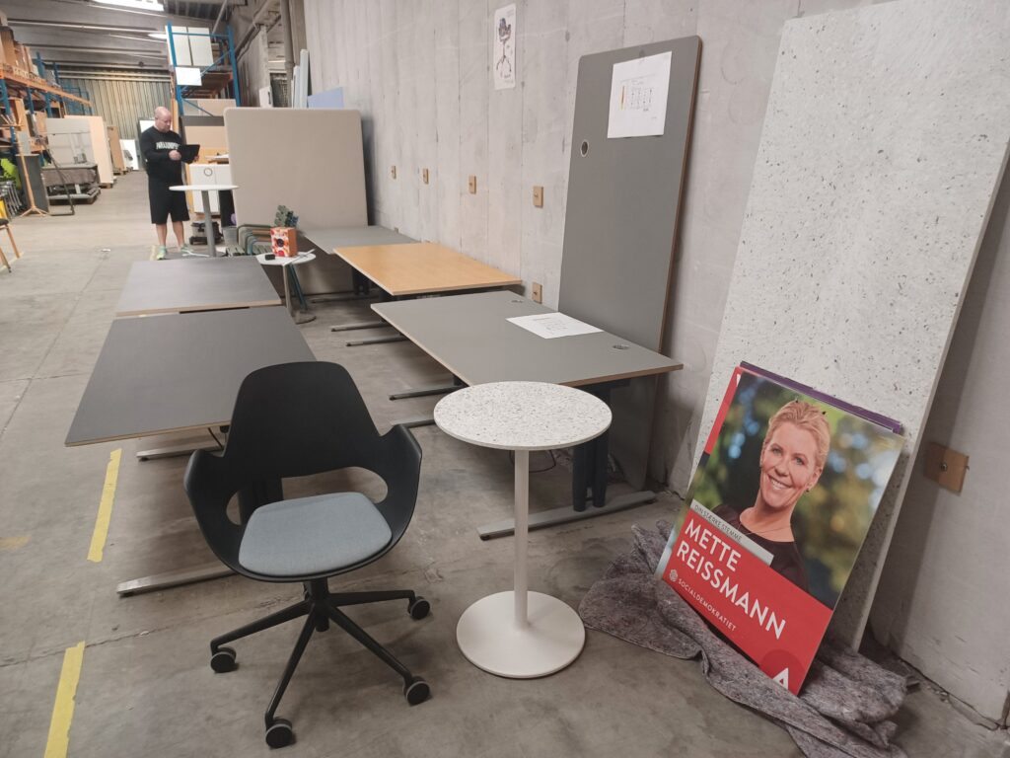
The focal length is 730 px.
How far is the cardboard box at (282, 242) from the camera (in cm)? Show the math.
Edge pixels: (284, 227), (284, 257)
Real size ~ 25.3 cm
Size in pixels = 257 - 227 = 30 px
Depth = focal length * real size / size in pixels = 730 * 25.3 / 30 = 615.6 cm
